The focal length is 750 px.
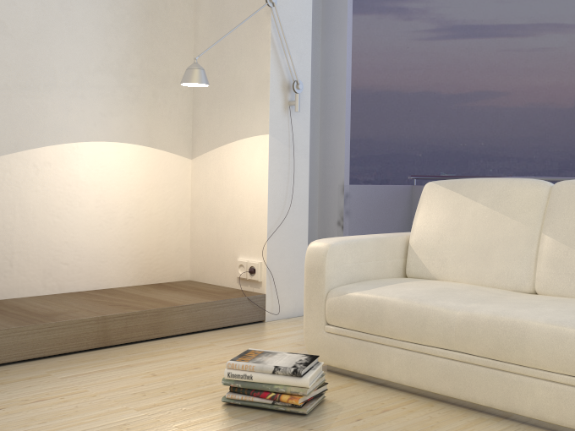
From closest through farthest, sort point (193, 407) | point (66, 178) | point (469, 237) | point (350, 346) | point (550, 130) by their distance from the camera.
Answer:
point (193, 407) → point (350, 346) → point (469, 237) → point (66, 178) → point (550, 130)

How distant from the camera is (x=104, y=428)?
2.49 metres

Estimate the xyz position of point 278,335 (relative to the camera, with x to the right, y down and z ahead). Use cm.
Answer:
(-5, 64, 404)

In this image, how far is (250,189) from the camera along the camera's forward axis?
4.43 m

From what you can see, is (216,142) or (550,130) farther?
(550,130)

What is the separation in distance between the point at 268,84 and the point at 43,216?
147 cm

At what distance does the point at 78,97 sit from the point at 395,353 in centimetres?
233

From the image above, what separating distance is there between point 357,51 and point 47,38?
7.03m

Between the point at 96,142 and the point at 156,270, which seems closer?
the point at 96,142

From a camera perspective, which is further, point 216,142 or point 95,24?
point 216,142

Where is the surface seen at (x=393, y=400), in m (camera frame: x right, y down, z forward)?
(0.40, 0.70, 2.91)

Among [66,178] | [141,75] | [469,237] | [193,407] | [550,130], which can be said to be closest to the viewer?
[193,407]

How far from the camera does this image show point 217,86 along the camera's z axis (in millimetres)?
4618

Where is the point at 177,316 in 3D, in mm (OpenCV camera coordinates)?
(-574, 524, 3903)

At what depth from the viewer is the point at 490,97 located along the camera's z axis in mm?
10446

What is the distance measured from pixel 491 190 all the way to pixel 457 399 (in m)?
1.03

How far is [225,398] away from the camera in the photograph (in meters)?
2.80

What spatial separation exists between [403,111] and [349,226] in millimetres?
3688

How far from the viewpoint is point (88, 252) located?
4304 millimetres

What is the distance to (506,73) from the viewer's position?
34.2ft

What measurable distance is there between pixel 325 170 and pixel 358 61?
3.62 metres

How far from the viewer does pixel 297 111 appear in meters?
4.41

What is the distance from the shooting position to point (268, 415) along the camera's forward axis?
2.69 m
